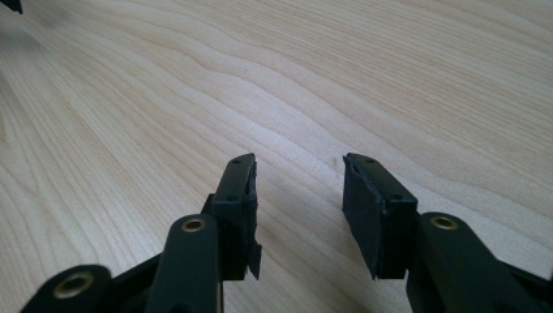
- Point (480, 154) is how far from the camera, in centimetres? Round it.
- It's 12 cm away.
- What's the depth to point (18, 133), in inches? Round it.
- 6 in, roughly.
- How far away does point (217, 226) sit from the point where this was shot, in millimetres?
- Its depth is about 67 mm.
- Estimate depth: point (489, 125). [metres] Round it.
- About 0.12 m.
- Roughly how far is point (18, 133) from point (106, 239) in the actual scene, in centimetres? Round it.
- ~10 cm
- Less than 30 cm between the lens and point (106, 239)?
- Yep
